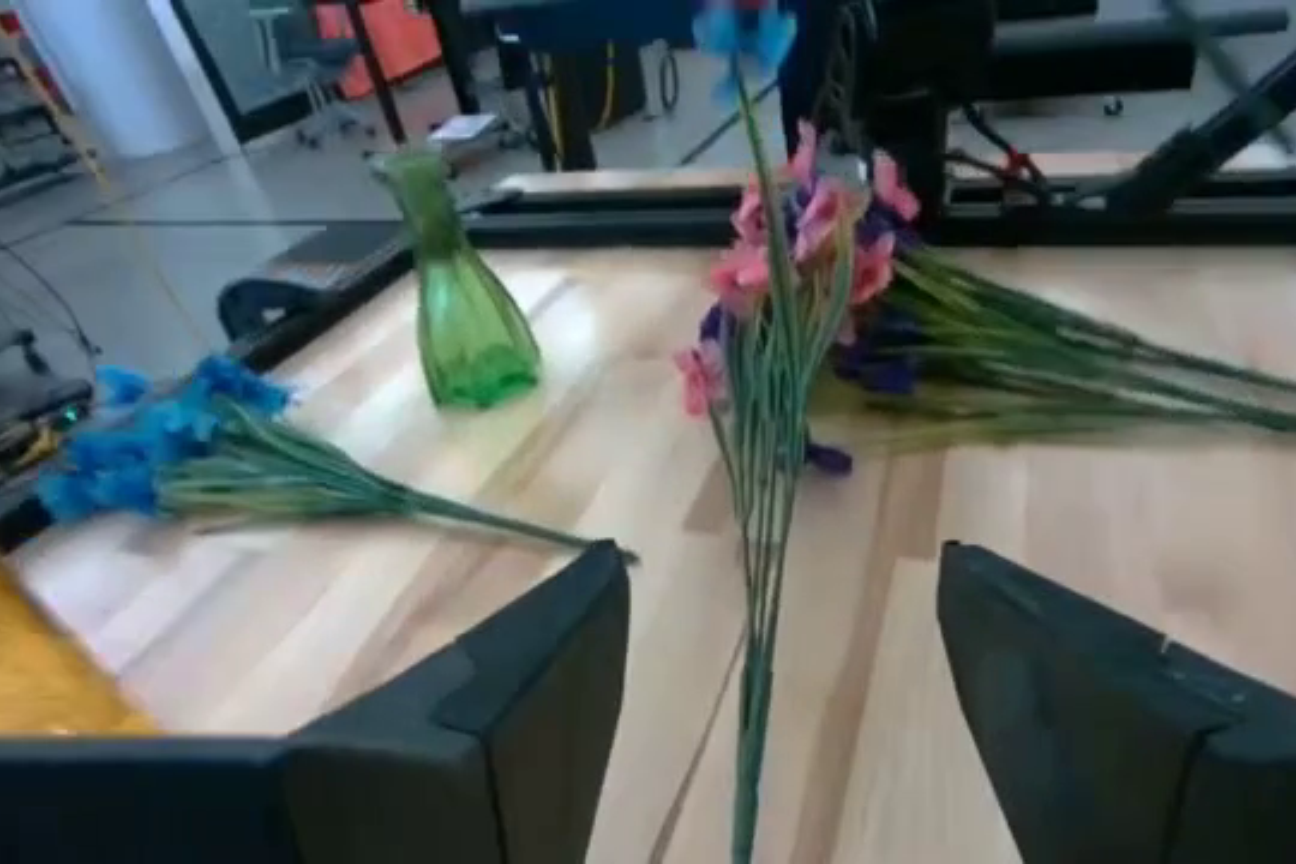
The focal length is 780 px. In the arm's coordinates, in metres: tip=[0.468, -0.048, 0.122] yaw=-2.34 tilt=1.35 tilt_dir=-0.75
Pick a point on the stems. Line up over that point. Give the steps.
Stems: at (757, 699)
Going straight down, the gripper lands: below the picture
Gap right in the picture: about -0.009 m
Gap up in the picture: about 0.076 m
Picture right, in the arm's axes = (cos(yaw), sin(yaw)) = (cos(-2.34), sin(-2.34)) = (-0.696, -0.718)
Picture up, in the arm's axes = (-sin(yaw), cos(yaw)) = (0.718, -0.696)
Move = gap right * picture right + gap up * picture up = -0.009 * (-0.696, -0.718) + 0.076 * (0.718, -0.696) = (0.061, -0.046) m
Target = tip + move = (0.468, -0.048) + (0.061, -0.046) = (0.529, -0.094) m
Distance to move = sqrt(0.061^2 + (-0.046)^2) = 0.076 m
Lined up to begin with (within 0.02 m)? 0.076 >= 0.02, so no
